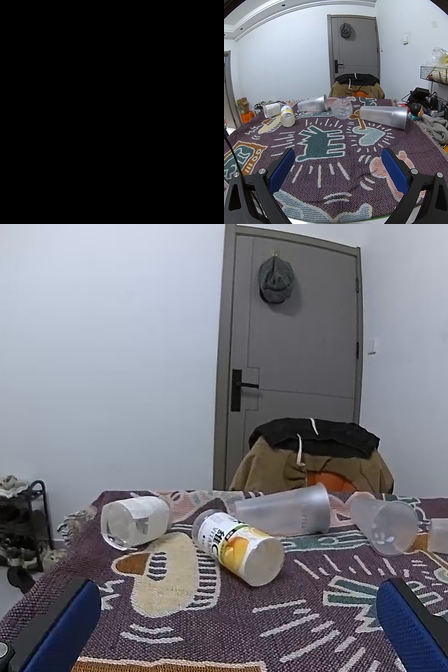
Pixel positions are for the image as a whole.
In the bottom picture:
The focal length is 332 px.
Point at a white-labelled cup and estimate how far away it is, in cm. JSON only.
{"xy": [133, 520], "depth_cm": 43.2}
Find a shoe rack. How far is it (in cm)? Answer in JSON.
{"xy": [3, 524], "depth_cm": 154.5}
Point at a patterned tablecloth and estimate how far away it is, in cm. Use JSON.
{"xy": [314, 647], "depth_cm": 27.3}
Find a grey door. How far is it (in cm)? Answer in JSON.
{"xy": [288, 351], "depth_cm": 179.2}
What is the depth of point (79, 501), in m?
1.808
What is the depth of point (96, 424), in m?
1.721
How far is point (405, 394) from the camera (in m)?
1.456
